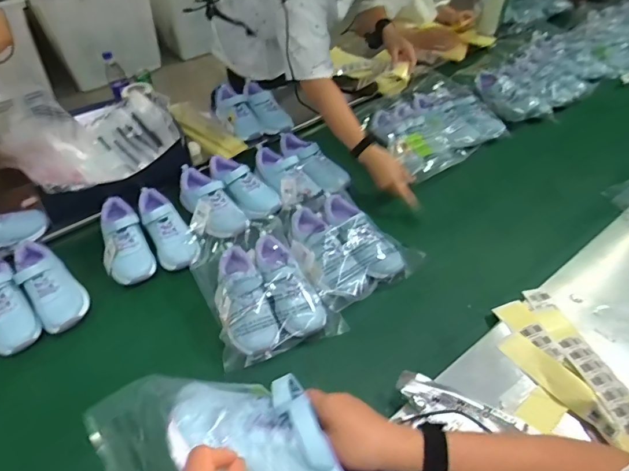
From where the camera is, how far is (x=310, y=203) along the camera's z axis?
103.4 cm

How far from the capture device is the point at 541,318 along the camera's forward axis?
2.751 feet

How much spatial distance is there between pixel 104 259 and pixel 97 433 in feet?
1.43

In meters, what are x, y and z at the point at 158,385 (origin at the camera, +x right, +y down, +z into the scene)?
(-0.183, 0.175, 0.501)

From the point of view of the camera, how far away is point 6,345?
2.581ft

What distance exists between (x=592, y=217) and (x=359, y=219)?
0.64 meters

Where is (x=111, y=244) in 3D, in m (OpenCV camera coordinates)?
(-0.438, 0.018, 0.911)

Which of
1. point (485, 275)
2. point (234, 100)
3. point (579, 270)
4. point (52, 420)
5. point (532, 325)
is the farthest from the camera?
point (485, 275)

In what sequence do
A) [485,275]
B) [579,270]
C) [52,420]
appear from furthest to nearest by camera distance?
[485,275], [579,270], [52,420]

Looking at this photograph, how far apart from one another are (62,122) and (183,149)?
27.3 centimetres

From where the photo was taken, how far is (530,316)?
33.19 inches

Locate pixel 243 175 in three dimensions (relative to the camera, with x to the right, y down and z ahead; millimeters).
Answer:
(-178, -150, 1062)

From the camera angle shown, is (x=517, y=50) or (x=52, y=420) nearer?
(x=52, y=420)

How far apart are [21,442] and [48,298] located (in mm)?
256

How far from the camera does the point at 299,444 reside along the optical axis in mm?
407

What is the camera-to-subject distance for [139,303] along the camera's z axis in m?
0.88

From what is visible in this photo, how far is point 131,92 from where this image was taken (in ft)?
3.91

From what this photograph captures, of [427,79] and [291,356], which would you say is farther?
[427,79]

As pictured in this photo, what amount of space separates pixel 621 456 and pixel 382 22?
1186mm

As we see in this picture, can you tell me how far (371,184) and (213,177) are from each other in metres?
0.40

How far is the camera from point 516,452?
15.96 inches

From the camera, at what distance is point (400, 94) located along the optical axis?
1.29 m
